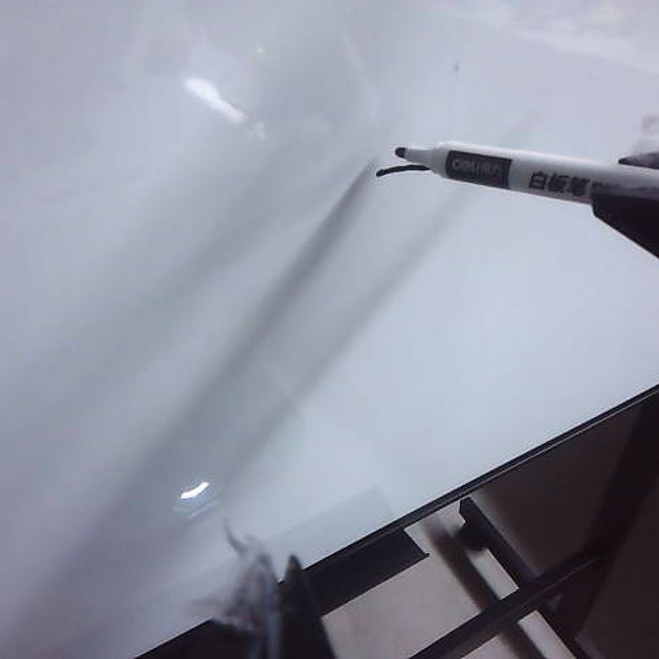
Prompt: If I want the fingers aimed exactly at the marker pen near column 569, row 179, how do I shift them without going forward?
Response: 90 mm right and 19 mm up

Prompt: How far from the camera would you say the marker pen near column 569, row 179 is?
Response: approximately 221 mm

